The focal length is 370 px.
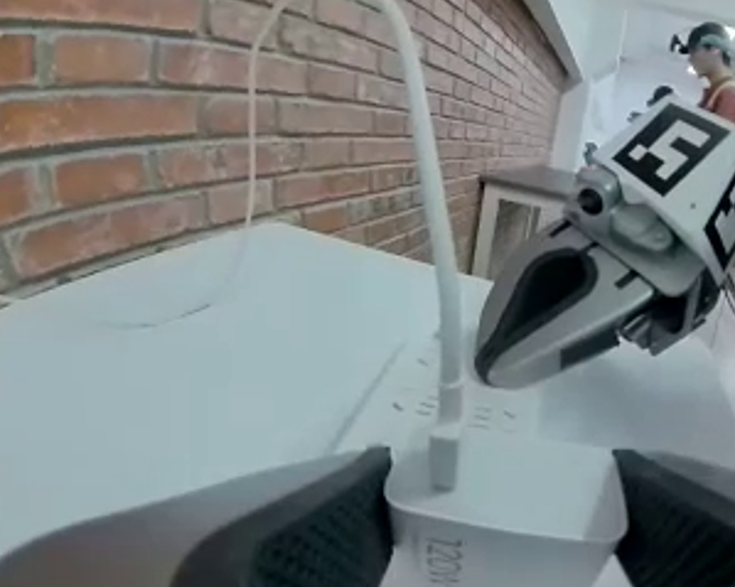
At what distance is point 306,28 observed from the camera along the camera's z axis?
0.521 m

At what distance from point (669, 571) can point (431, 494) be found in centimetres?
5.4

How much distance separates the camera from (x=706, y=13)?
4.704 ft

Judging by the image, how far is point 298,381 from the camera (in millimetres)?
261

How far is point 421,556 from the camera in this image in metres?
0.082

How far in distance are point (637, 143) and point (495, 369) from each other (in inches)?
6.11

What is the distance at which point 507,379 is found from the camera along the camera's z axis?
0.627 ft

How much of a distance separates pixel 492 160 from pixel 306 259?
118.4 cm

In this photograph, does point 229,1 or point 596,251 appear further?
point 229,1

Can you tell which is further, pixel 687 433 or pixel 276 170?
pixel 276 170

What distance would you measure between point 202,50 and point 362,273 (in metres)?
0.339

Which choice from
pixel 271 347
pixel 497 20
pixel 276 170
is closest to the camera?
pixel 271 347

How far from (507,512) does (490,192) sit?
54.67 inches

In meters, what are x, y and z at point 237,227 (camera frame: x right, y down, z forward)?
(-0.190, -0.093, 0.555)

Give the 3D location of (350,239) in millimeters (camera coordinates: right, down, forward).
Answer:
(-37, -111, 787)

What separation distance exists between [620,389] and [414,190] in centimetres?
79.5

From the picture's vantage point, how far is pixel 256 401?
0.244 metres

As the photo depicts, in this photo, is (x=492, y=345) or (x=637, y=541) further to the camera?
(x=492, y=345)

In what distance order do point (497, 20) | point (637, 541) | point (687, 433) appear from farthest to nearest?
point (497, 20) > point (687, 433) > point (637, 541)

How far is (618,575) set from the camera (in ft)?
0.391

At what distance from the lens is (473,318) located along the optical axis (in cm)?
33.0

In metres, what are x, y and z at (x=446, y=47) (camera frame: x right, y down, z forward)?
(0.165, -0.639, 0.843)

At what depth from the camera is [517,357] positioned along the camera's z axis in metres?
0.186
